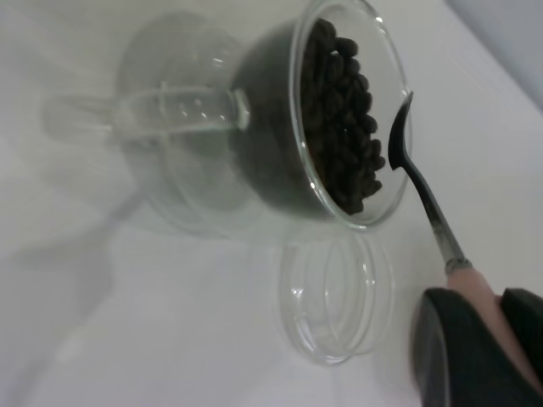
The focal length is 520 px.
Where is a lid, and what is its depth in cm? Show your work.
Pixel: (336, 284)
Opposite edges: (324, 242), (351, 355)
Size in the image = sqrt((351 - 324)^2 + (355 - 242)^2) = 116 px
Real size ≈ 7.6 cm
Depth = focal length * real size / size in the image = 520 * 7.6 / 116 = 34.1 cm
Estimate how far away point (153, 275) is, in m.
0.218
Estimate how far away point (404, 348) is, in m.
0.384
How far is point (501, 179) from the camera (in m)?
0.600
